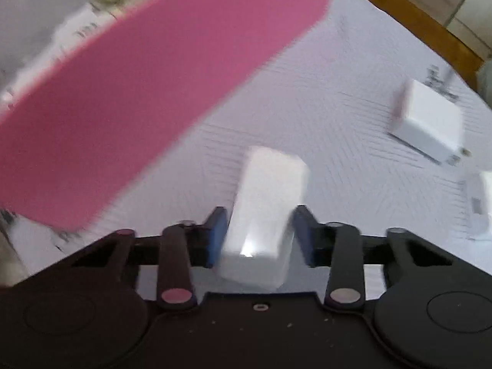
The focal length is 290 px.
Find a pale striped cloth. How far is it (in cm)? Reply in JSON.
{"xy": [341, 113], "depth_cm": 21.5}
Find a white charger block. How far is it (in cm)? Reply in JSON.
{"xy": [264, 213], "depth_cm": 13.8}
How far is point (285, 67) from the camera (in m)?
0.227
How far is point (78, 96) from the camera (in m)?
0.088
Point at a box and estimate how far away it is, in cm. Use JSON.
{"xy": [156, 75], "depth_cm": 12.1}
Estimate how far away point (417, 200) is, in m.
0.191
